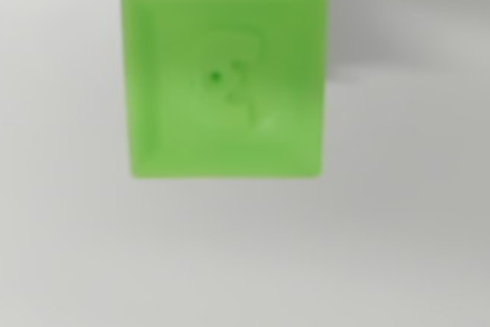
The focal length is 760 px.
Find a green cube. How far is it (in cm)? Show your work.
Position in the image: (225, 35)
Edge pixels: (125, 67), (324, 67)
Size in pixels = 324 - 125 = 199 px
Physical size ~ 5.3 cm
Depth = focal length * physical size / size in pixels = 760 * 5.3 / 199 = 20.2 cm
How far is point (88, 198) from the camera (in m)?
0.330
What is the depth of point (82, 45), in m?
0.311
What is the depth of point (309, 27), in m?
0.202
